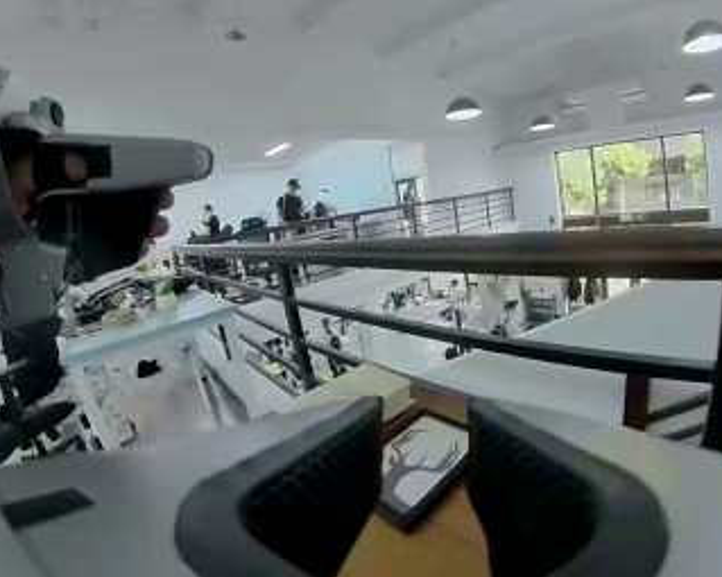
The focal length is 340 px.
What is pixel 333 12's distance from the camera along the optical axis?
340.6 cm

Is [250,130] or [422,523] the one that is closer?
[422,523]

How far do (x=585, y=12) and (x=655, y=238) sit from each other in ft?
17.228

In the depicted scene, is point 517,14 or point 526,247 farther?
point 517,14

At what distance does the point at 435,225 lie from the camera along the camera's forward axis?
18.586ft

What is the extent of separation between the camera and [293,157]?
228.08 inches

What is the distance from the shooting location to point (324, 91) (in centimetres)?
447.9

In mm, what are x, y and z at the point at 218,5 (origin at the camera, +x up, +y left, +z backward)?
(3038, 1754, -3009)

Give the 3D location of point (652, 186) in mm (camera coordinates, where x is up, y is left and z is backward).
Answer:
(1654, -5122, -4507)

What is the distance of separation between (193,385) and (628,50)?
7253 millimetres

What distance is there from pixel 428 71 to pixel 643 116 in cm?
393.7

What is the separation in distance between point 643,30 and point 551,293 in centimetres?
610.1

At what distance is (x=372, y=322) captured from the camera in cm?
101.6

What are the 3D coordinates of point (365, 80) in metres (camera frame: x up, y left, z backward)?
(3.129, 0.025, -4.617)

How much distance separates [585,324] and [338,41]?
4844 mm

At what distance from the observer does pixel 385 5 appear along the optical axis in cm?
341.4

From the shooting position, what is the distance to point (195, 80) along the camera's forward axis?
144.54 inches

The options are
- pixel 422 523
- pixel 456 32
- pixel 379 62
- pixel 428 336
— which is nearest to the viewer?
pixel 422 523

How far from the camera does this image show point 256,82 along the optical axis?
4038mm

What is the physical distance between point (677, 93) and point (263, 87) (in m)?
6.654

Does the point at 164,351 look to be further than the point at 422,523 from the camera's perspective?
Yes

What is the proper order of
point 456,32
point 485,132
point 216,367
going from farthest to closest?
point 485,132
point 456,32
point 216,367

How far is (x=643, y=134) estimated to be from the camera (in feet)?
14.022
